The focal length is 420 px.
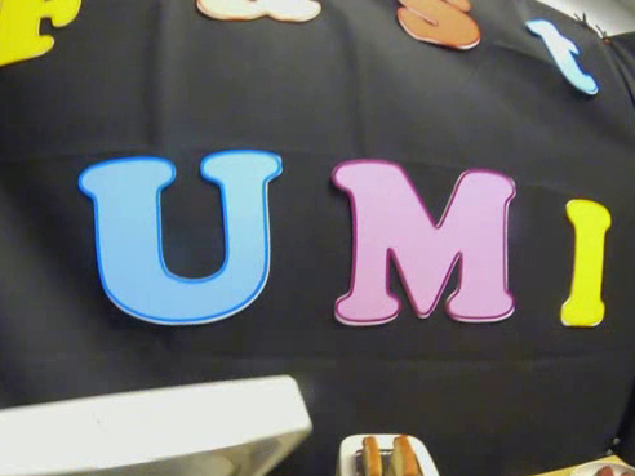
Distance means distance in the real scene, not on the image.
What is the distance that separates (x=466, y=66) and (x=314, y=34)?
1.046 ft

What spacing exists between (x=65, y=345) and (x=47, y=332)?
4.0cm

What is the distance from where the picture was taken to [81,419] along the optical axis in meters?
0.150

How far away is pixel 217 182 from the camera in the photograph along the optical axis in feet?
2.144

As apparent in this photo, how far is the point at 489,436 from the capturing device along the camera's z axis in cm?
65.3

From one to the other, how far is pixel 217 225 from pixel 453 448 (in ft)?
1.995

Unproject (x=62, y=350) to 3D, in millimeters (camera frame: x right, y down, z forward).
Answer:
(-403, 193, 542)

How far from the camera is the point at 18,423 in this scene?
0.134 m

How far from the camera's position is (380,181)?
27.48 inches

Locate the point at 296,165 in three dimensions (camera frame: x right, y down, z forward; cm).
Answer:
(-3.0, -13.7, 68.3)

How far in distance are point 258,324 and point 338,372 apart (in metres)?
0.160

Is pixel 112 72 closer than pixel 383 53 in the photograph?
Yes

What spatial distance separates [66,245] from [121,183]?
0.495 ft

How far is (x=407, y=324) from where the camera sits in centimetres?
67.2

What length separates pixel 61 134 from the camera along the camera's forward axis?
24.14 inches

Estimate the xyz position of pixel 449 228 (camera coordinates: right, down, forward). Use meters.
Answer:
(0.234, -0.028, 0.705)

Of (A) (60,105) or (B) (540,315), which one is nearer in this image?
(A) (60,105)

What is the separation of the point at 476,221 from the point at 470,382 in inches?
12.52

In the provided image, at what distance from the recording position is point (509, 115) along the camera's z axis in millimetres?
765

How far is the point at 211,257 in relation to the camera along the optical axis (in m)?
0.631
